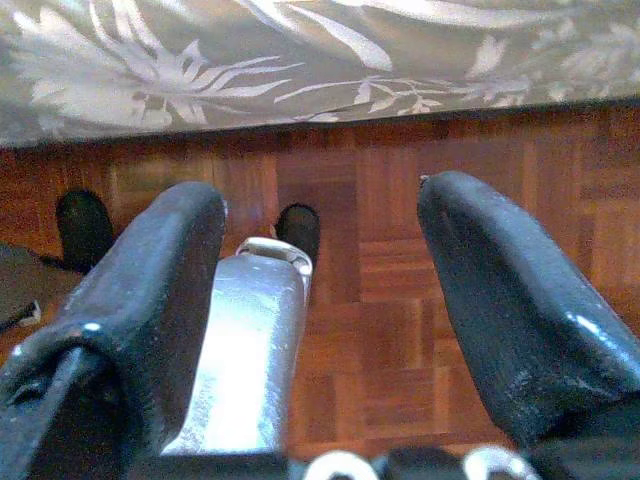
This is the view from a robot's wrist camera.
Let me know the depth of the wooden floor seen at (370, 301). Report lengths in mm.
703
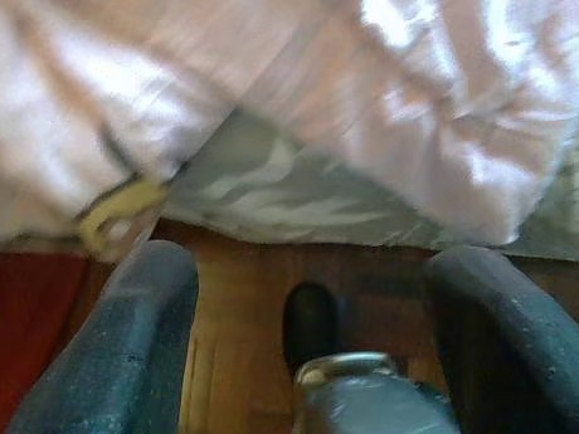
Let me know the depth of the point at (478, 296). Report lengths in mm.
81
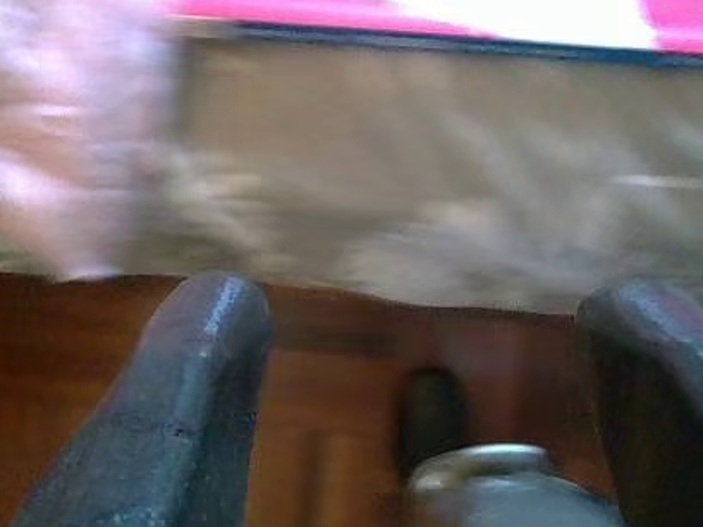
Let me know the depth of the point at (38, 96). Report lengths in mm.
249
